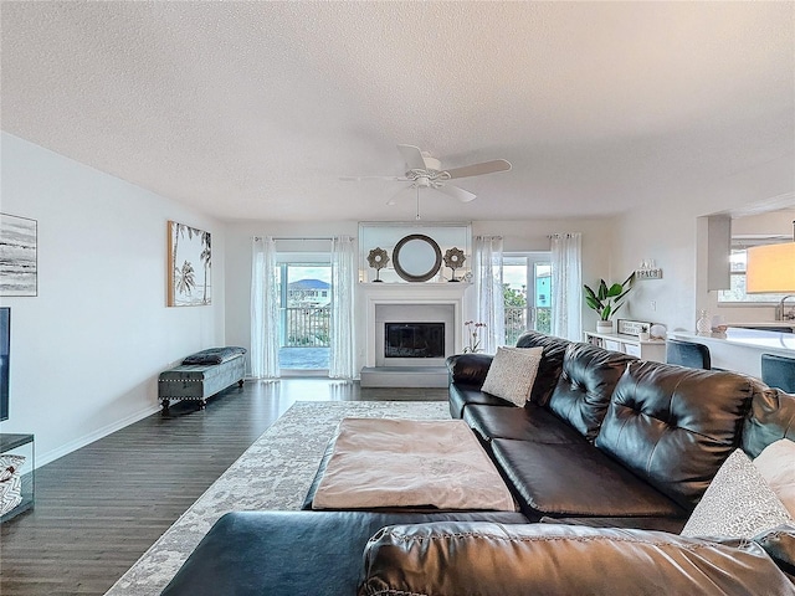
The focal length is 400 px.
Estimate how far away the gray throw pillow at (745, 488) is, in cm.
105.4
